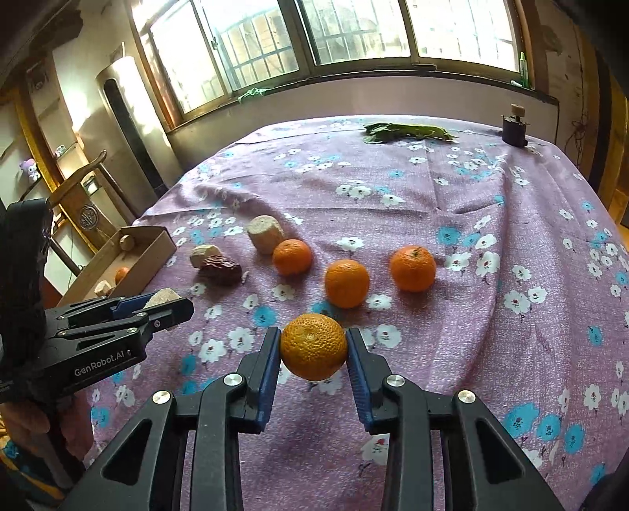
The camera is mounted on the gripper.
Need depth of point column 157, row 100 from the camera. approximately 136.9 centimetres
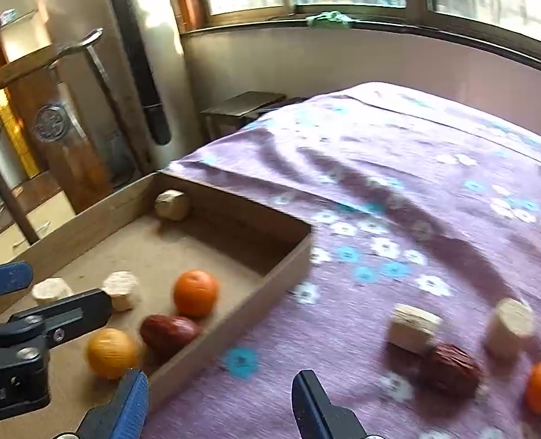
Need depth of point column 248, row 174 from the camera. approximately 40.2 centimetres
